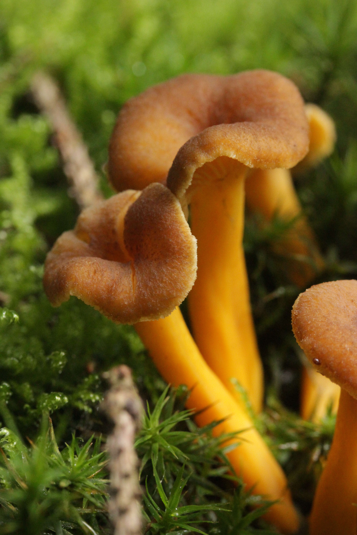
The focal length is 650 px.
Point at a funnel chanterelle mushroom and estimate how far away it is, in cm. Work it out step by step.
Position in the image: (212, 190)
Endpoints: (204, 75), (239, 402)
Span in pixels = √((239 - 204)² + (402 - 75)²) = 329 px
Real span ≈ 5.6 cm
Distance from the camera = focal length × real span / span in pixels = 650 × 5.6 / 329 = 11.1 cm
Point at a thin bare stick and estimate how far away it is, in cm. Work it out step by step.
Position in the image: (67, 141)
Endpoints: (39, 71), (92, 203)
Span in pixels = √((92 - 39)² + (203 - 71)²) = 142 px
Real span ≈ 3.3 cm
Distance from the camera = focal length × real span / span in pixels = 650 × 3.3 / 142 = 15.1 cm
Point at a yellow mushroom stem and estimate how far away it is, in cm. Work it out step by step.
Position in the image: (223, 278)
Endpoints: (212, 162), (238, 402)
Span in pixels = √((238 - 212)² + (402 - 162)²) = 241 px
Real span ≈ 4.4 cm
Distance from the camera = focal length × real span / span in pixels = 650 × 4.4 / 241 = 11.9 cm
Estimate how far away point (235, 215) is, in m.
0.114
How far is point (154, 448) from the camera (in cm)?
10.1
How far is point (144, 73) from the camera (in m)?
0.157
